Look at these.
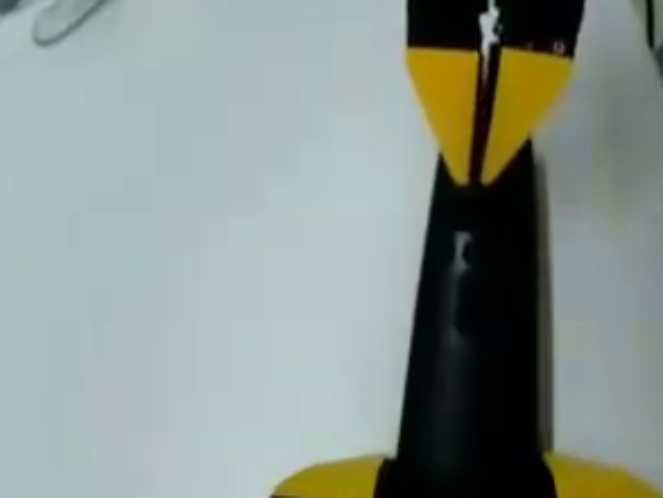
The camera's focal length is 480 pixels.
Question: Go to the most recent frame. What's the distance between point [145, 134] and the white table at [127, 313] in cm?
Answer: roughly 12.4cm

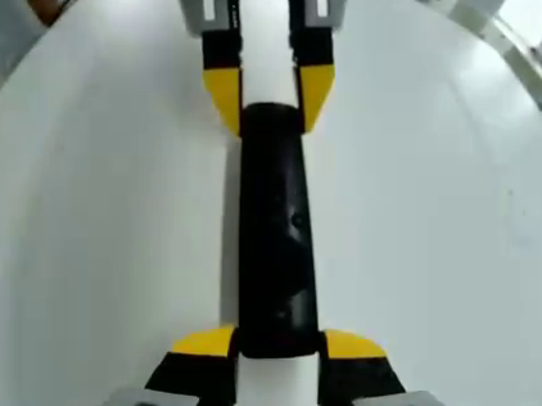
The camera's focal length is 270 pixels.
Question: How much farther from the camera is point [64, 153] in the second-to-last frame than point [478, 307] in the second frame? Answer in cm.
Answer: 12.9cm

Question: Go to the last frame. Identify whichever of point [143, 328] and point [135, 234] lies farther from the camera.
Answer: point [135, 234]

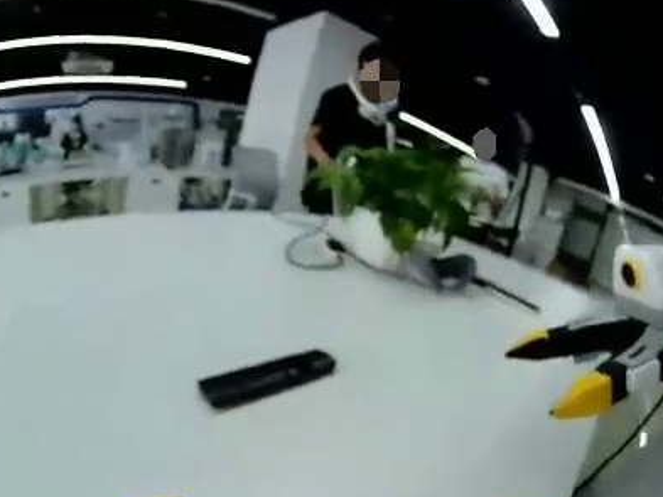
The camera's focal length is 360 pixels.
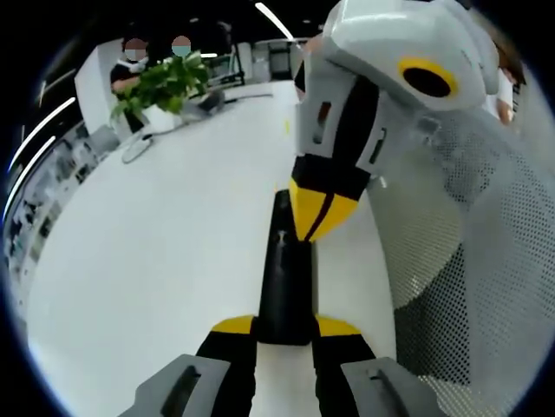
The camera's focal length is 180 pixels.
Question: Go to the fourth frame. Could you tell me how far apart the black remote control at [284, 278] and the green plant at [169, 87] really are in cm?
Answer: roughly 62.3cm

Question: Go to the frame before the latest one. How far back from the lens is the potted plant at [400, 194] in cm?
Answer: roughly 72.2cm

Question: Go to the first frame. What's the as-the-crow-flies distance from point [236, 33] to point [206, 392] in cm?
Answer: roughly 26.1cm

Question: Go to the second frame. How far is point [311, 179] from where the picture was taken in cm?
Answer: roughly 18.2cm

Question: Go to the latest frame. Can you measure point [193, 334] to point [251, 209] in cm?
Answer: roughly 14.0cm

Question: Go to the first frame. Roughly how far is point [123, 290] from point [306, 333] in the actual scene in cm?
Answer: roughly 9.4cm

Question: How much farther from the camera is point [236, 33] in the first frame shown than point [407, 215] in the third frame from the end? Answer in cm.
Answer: 13.7cm

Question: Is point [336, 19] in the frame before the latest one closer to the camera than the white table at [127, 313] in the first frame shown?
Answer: nope

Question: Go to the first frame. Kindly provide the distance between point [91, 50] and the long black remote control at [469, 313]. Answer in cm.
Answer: roughly 44.5cm

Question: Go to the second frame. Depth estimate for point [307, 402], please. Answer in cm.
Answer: roughly 11.9cm

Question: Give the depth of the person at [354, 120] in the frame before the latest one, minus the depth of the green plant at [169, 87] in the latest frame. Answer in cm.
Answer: 118.0cm

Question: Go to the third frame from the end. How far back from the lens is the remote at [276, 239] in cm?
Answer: roughly 12.3cm

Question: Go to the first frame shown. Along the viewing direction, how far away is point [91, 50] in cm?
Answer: roughly 40.7cm

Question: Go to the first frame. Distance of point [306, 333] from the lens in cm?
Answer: roughly 16.5cm

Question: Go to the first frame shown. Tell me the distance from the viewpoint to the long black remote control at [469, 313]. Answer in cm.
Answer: roughly 13.8cm

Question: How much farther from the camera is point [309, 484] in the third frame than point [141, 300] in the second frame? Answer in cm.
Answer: 9.3cm

